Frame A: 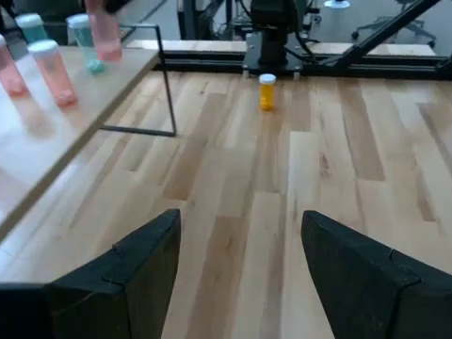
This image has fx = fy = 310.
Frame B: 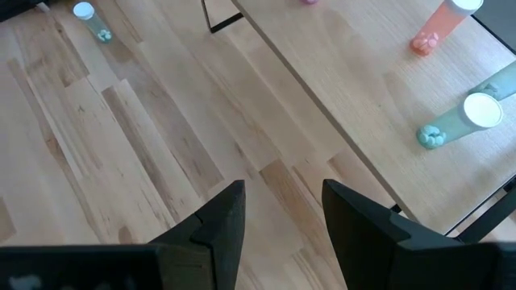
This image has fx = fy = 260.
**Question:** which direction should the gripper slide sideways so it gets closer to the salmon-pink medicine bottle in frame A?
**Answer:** left

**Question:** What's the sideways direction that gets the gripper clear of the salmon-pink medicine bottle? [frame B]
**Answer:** left

